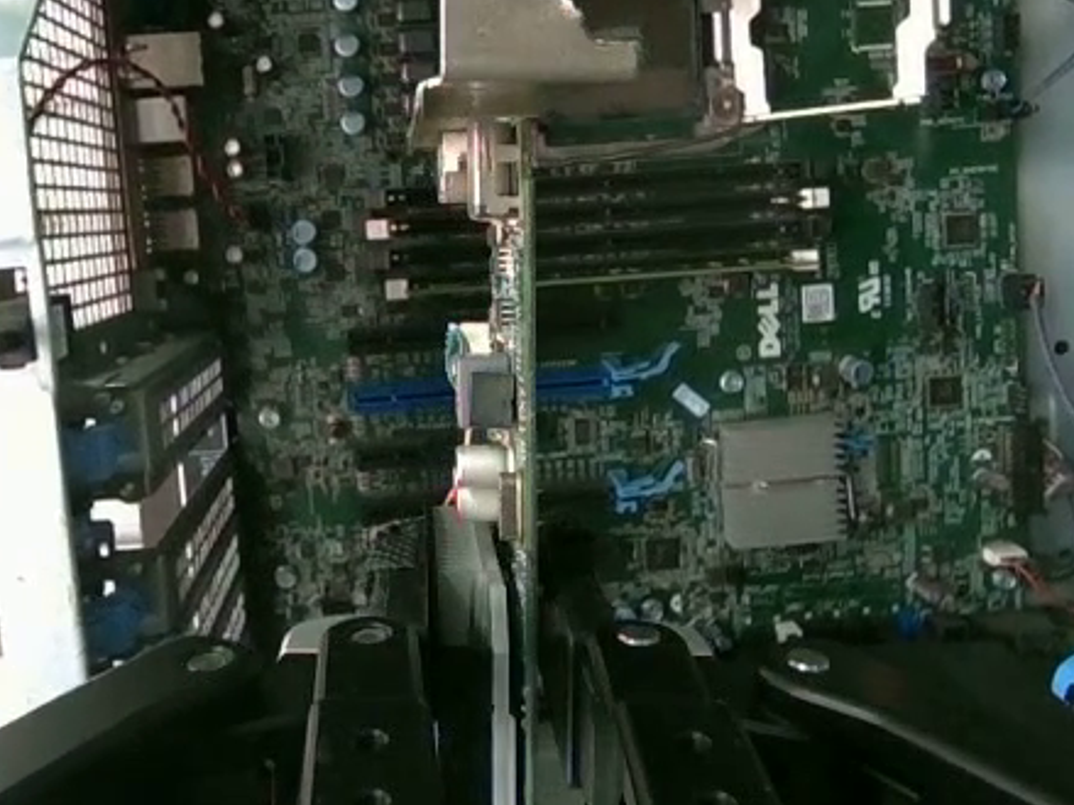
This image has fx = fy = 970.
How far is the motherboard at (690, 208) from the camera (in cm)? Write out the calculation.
Real size ≈ 30.3 cm
Endpoints: (150, 238), (1014, 191)
Size in the image = √((1014 - 150)² + (238 - 191)²) = 865 px
Depth = focal length · real size / size in the image = 970 · 30.3 / 865 = 34.0 cm
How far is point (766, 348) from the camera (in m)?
0.343
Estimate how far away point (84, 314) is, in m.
0.254
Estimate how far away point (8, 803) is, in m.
0.077
